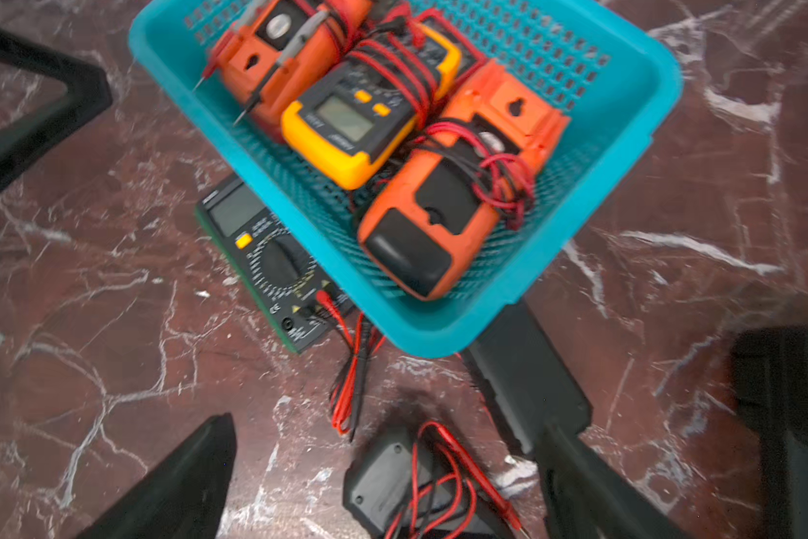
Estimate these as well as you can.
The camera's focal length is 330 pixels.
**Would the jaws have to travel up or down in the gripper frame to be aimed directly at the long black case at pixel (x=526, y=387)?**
Down.

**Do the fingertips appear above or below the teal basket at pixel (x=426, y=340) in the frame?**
Below.

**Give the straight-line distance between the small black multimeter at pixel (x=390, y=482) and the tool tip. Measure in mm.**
171 mm.

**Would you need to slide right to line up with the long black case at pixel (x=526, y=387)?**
Yes.

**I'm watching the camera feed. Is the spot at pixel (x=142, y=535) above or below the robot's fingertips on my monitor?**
Below.

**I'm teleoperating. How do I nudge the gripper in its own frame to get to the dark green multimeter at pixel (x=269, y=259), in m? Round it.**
Left 0.10 m, down 0.05 m, forward 0.19 m.

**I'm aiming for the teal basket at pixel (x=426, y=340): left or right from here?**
Right.

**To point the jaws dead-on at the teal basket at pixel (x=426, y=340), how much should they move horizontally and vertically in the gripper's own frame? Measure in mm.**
Right 26 mm, down 42 mm.

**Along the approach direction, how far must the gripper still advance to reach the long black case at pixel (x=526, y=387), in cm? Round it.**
10 cm.

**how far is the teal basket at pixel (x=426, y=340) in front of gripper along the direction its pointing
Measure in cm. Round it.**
8 cm.

